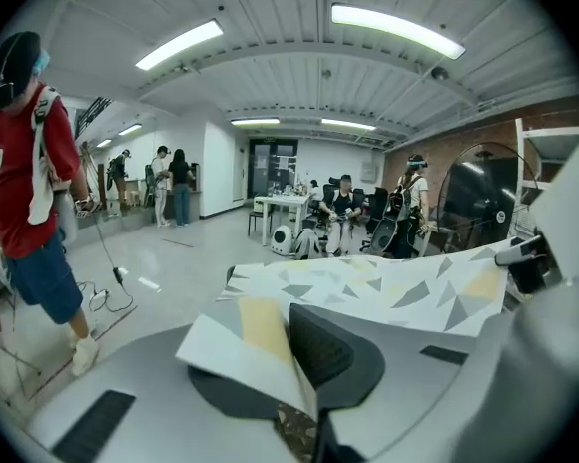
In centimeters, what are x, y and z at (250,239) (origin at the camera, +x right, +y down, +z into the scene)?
(-63.9, 13.9, 238.7)

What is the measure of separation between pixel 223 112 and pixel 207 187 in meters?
2.055

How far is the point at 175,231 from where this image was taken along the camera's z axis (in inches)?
93.25

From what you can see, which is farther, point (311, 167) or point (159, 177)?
point (311, 167)

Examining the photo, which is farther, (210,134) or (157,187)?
(210,134)

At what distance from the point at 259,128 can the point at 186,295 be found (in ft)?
15.163

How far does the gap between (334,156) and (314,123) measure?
124.1 cm

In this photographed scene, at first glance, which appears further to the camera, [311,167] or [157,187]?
[311,167]

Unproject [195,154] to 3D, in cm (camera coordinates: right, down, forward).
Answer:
(-211.4, -175.4, 282.1)

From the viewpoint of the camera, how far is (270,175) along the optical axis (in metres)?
4.873

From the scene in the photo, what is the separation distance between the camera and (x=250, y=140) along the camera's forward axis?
4.663 m

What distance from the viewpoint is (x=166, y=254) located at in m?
1.588

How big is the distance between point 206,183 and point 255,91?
7.359ft

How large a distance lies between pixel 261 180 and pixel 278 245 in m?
3.693

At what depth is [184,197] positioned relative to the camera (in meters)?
2.572

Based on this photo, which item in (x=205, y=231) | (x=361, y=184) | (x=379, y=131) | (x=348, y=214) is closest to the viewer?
(x=348, y=214)

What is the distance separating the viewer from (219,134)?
10.389 feet

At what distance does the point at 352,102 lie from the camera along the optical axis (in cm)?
232.8

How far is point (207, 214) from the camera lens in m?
3.342

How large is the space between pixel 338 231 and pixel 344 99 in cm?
262.0

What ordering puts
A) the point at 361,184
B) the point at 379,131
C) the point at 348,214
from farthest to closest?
the point at 361,184
the point at 379,131
the point at 348,214

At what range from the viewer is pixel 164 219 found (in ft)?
8.346

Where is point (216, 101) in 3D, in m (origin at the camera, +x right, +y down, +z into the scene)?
(-1.611, -2.921, 2.512)
